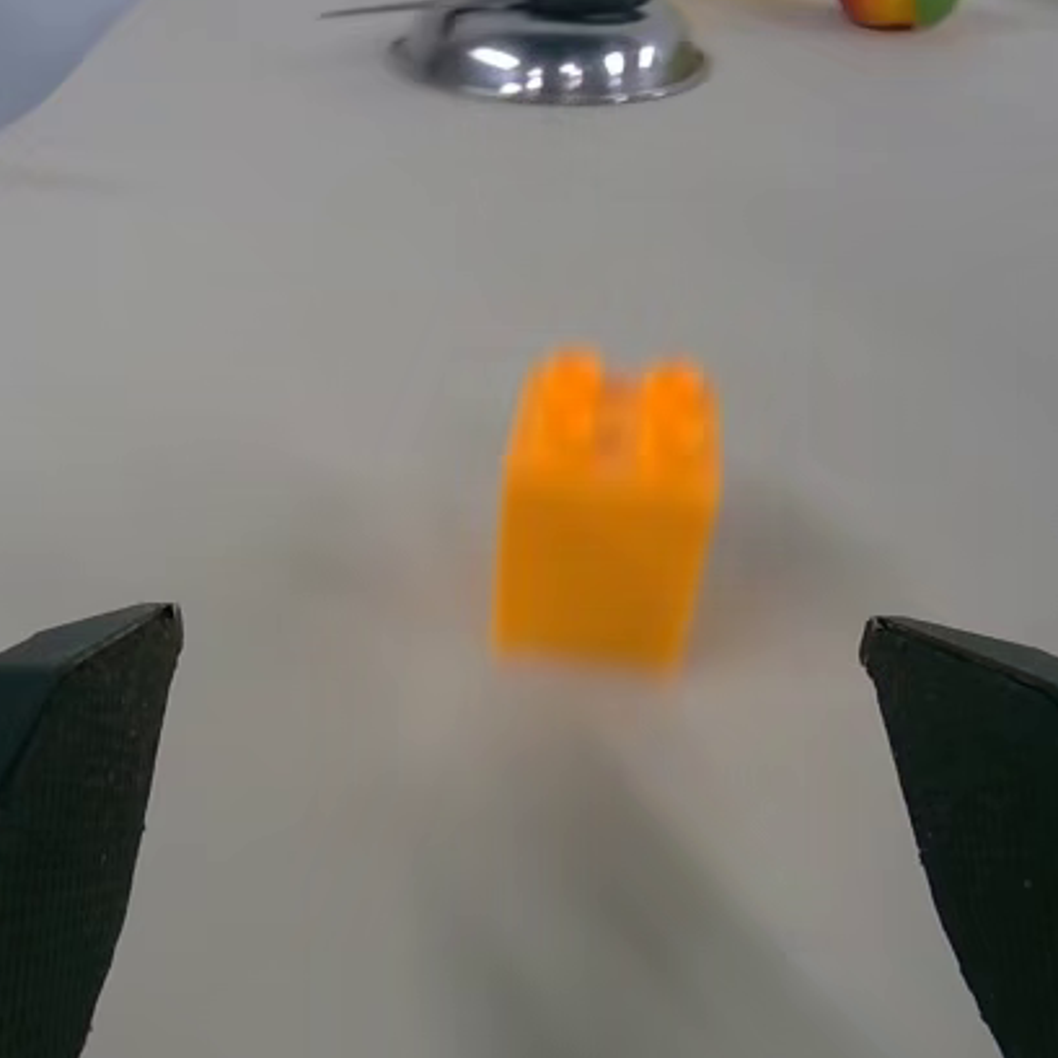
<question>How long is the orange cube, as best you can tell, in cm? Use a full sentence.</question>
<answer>The span of the orange cube along its longest direction is 4.9 cm.</answer>
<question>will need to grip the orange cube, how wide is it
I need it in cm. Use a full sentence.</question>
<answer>Side to side, the width of the orange cube is about 3.4 cm.</answer>
